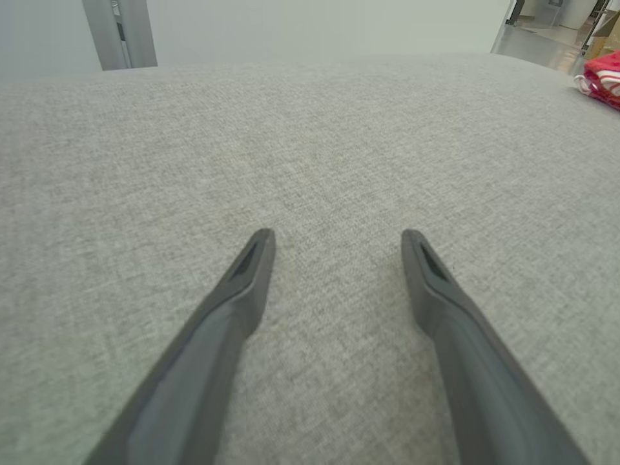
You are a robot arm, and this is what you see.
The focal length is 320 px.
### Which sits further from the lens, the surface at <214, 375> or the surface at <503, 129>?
The surface at <503, 129>.

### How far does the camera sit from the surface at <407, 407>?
73 mm.

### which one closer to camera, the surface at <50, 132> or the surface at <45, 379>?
The surface at <45, 379>.

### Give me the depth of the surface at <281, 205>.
114 mm.

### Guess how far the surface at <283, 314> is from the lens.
86 mm.

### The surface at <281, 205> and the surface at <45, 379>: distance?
78 mm.

